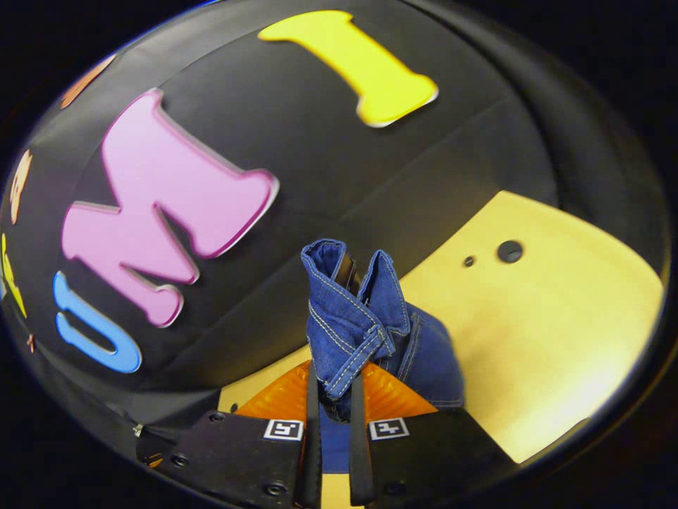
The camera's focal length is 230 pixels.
nearer of pixel column 287, row 391 and pixel column 318, row 129 = Pixel column 287, row 391.
far object pixel column 238, row 392 vs pixel column 375, row 194 = Pixel column 238, row 392.
distance from camera to pixel column 255, row 268 = 31.9 cm.
pixel column 347, row 166 observed depth = 28.8 cm.
pixel column 349, row 338 distance to camera = 11.6 cm.
